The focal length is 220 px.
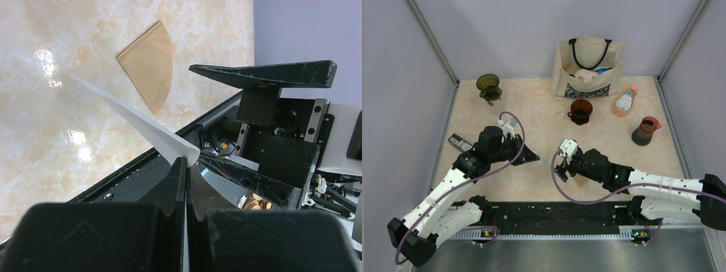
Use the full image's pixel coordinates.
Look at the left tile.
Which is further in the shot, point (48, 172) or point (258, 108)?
point (48, 172)

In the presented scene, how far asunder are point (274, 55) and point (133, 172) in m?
0.60

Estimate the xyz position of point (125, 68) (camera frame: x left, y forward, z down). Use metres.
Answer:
(0.089, 0.336, -0.104)

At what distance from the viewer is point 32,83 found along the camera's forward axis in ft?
0.80

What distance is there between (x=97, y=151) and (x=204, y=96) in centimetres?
28.4

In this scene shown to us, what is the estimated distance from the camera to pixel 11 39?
0.739ft

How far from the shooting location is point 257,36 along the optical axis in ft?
2.27

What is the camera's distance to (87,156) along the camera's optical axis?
31.2cm

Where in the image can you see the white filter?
[136, 116]

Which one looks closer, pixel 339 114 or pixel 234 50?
pixel 339 114

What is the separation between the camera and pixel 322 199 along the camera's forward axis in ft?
4.38

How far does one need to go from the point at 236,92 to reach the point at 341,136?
1.577 feet

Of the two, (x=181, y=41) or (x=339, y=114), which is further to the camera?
(x=181, y=41)

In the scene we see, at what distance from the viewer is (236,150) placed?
259mm

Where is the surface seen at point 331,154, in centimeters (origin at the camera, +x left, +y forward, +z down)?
(-12.3, 18.3, 1.6)

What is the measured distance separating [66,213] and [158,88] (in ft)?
1.23

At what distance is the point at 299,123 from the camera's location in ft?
0.70

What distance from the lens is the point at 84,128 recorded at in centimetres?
30.2
